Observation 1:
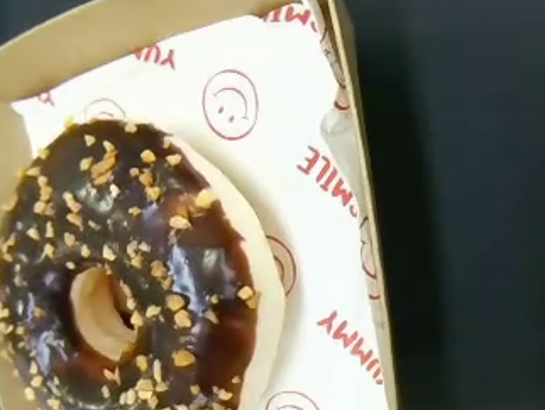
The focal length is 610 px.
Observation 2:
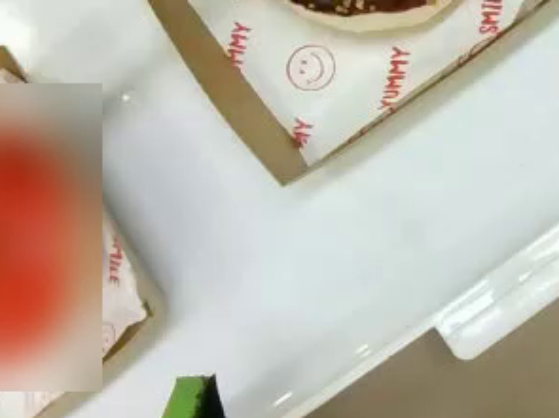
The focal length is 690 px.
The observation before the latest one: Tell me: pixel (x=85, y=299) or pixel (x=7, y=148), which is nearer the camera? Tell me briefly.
Pixel (x=85, y=299) is in front.
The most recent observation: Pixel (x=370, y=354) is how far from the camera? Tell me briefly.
Looks like 8.8 in.
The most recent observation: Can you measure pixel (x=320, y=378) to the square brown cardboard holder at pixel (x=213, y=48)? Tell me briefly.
Somewhere around 5.0 in.
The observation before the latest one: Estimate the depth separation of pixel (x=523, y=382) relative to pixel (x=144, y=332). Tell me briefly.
Pixel (x=523, y=382) is 1.0 in farther back.
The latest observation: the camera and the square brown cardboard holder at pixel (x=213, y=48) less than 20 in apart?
yes
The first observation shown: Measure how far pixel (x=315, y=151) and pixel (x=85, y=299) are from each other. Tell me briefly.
roughly 2.8 in
